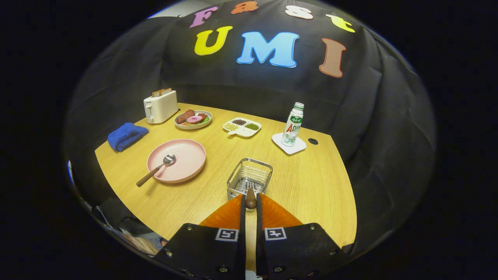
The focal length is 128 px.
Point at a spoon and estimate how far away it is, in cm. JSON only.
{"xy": [156, 170], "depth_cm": 28.2}
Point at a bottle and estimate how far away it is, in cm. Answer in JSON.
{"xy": [293, 124], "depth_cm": 43.5}
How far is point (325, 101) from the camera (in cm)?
57.4
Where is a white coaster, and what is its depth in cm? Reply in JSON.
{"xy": [288, 144], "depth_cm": 49.6}
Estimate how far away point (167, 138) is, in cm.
47.4
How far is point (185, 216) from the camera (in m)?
0.22
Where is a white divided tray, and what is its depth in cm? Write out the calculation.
Location: (241, 126)
Edges: (223, 124), (259, 130)
Size in the image = √((259 - 223)² + (130 - 124)²) = 36 px
True size ≈ 17.4 cm
Distance = focal length · true size / size in the image = 128 · 17.4 / 36 = 61.9 cm
